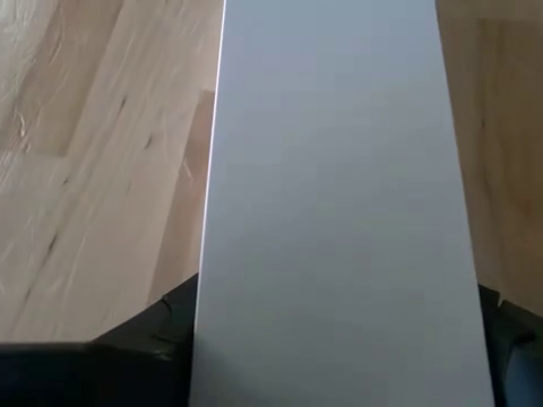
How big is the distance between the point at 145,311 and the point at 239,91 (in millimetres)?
55

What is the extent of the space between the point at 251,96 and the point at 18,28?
156 mm

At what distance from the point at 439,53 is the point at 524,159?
0.07 metres

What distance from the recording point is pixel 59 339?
0.12m

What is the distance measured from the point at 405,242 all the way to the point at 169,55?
0.456 ft

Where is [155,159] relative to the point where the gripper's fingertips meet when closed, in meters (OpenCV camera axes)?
(-0.059, -0.037, 0.036)

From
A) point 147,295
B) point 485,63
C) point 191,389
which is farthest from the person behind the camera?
point 485,63

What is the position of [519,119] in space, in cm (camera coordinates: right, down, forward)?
(9.8, -3.3, 14.1)

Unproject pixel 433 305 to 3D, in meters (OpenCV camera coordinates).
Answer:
(0.032, 0.020, 0.070)

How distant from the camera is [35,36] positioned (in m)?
0.17

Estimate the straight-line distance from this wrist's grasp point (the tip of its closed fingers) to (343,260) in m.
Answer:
0.04

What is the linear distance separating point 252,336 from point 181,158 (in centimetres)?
9.2

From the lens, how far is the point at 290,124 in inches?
3.40

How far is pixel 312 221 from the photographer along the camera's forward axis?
7.7 centimetres

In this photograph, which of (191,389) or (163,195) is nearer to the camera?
(191,389)

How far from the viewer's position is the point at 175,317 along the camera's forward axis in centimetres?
6.7

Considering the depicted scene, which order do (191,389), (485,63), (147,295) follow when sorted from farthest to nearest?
(485,63), (147,295), (191,389)

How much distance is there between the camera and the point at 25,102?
0.526ft

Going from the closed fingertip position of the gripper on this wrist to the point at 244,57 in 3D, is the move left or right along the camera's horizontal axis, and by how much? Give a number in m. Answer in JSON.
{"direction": "left", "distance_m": 0.021}

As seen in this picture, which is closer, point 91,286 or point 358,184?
point 358,184

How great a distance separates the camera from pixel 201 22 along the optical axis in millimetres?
173

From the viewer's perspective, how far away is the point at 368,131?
84 mm

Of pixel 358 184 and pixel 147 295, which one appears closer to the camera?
pixel 358 184

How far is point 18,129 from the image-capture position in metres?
0.15

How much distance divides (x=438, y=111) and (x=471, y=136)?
2.60 inches

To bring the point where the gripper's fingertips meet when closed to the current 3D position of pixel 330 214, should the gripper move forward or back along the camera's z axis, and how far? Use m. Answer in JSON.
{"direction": "back", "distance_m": 0.032}

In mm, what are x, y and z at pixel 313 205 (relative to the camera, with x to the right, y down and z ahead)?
(9, 0, 78)
